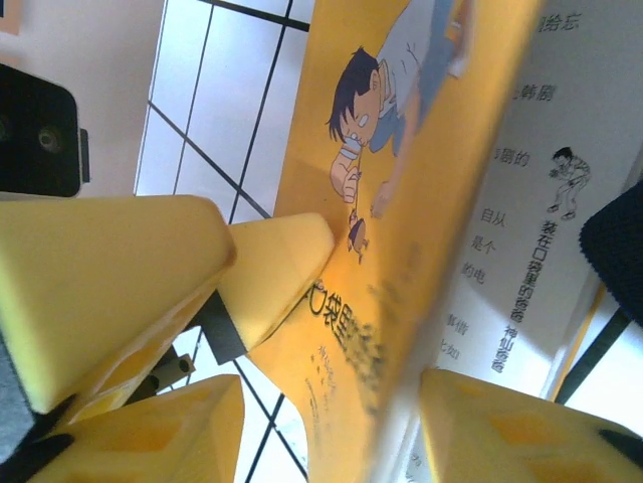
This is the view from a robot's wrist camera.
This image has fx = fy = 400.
Question: Could you estimate how far the point at (636, 348) is from the camera? A rough figure will do.
Answer: 10 cm

Question: How far would I have to move to get from the point at (271, 69) to the point at (636, 348) in a straight line? A rough figure will do.
Answer: 21 cm

Question: Depth-wise, how much farther is the point at (344, 229) than the point at (593, 287)? A rough figure will do.
Answer: 4 cm

Question: Give the depth of the point at (576, 362) relative to the camera. A rough figure will do.
Answer: 11 cm

Question: how far away is the point at (593, 287) from the point at (592, 223)
A rough figure will do.
Answer: 2 cm

Question: Which object, the point at (271, 69) or the point at (548, 54), has more distance to the camera?
Answer: The point at (271, 69)

Question: What's the distance to the point at (592, 223) from the camera position? A rough figure will do.
Answer: 10 cm

Question: What is the true 3D distance from the point at (344, 229) to the point at (548, 54)? A rough figure will do.
Answer: 8 cm

